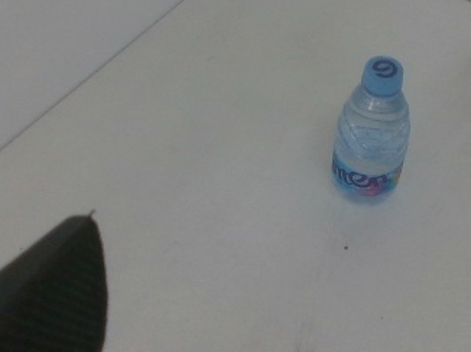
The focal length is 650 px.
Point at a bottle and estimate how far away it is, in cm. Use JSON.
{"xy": [372, 133], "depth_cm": 54.0}
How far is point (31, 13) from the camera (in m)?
0.603
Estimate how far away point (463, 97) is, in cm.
70.6
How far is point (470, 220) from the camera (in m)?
0.609
